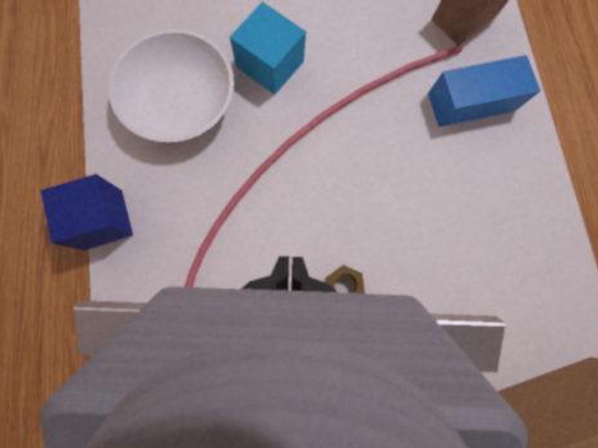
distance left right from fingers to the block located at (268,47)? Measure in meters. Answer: left by 0.018 m
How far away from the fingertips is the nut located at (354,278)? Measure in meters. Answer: 0.105 m
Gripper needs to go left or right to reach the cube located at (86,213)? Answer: left
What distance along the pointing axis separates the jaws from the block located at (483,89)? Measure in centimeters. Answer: 12.6 cm
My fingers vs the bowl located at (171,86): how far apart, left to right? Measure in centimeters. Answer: left by 10.1 cm
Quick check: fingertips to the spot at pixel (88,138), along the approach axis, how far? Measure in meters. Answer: 0.134 m
